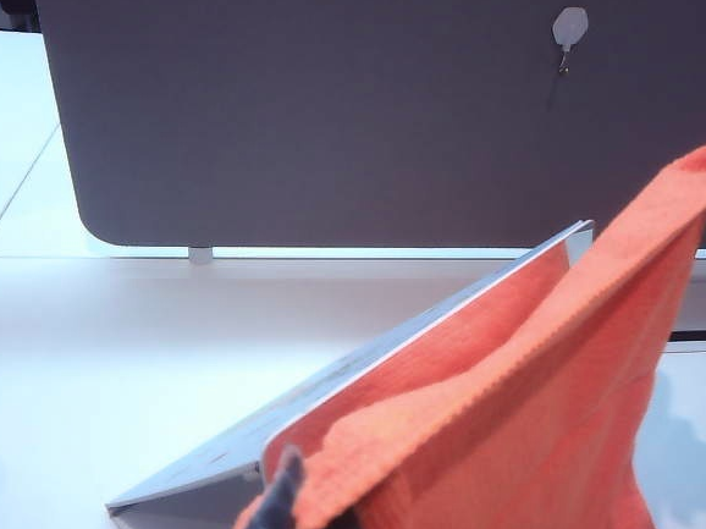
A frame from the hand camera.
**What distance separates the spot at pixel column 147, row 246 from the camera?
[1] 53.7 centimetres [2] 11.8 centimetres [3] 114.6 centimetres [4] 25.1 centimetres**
[1] 53.7 centimetres

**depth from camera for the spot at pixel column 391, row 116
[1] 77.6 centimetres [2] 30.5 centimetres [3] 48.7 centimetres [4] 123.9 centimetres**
[3] 48.7 centimetres

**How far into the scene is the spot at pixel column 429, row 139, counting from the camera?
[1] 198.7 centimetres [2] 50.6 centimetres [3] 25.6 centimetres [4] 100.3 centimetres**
[2] 50.6 centimetres

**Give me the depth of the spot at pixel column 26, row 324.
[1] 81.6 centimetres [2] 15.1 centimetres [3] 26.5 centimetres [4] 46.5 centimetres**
[4] 46.5 centimetres

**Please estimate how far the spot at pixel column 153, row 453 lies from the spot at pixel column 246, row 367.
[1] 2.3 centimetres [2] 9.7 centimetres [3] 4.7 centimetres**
[2] 9.7 centimetres

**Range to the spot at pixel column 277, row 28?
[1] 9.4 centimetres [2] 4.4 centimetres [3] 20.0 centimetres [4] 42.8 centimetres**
[4] 42.8 centimetres

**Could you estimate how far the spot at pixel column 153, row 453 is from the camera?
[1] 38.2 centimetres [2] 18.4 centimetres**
[1] 38.2 centimetres

